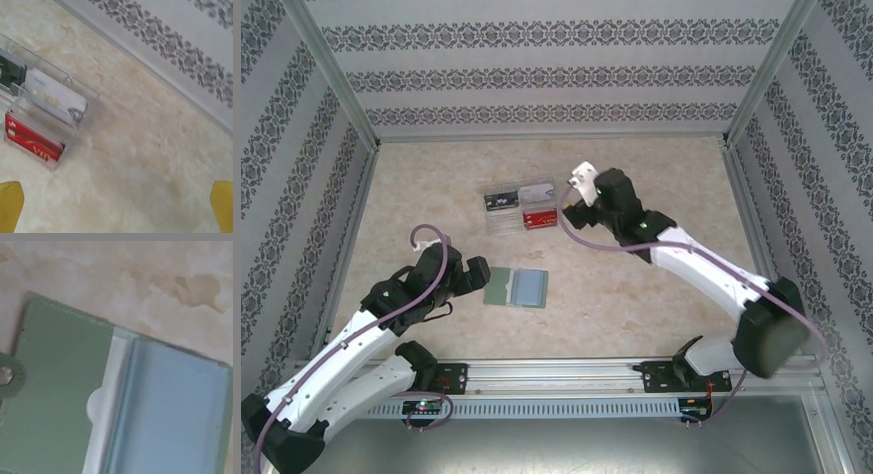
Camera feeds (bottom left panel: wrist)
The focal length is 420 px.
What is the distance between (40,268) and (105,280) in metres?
0.045

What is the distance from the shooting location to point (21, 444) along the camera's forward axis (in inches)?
9.33

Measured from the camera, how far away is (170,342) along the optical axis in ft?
0.976

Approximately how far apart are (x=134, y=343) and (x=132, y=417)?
47mm

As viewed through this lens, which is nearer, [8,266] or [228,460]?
[8,266]

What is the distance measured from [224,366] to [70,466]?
0.130m

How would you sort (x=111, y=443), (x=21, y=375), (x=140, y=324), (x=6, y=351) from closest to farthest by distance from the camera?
(x=21, y=375), (x=6, y=351), (x=111, y=443), (x=140, y=324)

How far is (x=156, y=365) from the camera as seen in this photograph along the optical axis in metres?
0.281

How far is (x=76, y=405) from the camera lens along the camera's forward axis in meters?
0.256

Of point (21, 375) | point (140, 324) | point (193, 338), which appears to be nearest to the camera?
point (21, 375)

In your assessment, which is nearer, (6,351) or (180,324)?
(6,351)

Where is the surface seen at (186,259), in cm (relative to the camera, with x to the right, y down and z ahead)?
(4.9, -7.1, 31.1)

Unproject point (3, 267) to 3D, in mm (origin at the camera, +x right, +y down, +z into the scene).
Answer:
(-67, -54, 241)

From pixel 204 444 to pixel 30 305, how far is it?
0.145 meters

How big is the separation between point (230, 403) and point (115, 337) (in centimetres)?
9.3

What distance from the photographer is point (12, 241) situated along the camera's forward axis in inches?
9.63

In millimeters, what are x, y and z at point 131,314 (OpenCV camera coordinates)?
(9, -28, 283)

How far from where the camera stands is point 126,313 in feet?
0.923

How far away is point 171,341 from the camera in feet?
0.977

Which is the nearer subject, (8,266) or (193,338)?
(8,266)

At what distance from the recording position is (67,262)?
0.861ft

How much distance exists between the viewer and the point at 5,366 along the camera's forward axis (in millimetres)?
215

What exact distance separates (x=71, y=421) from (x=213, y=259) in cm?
16.2
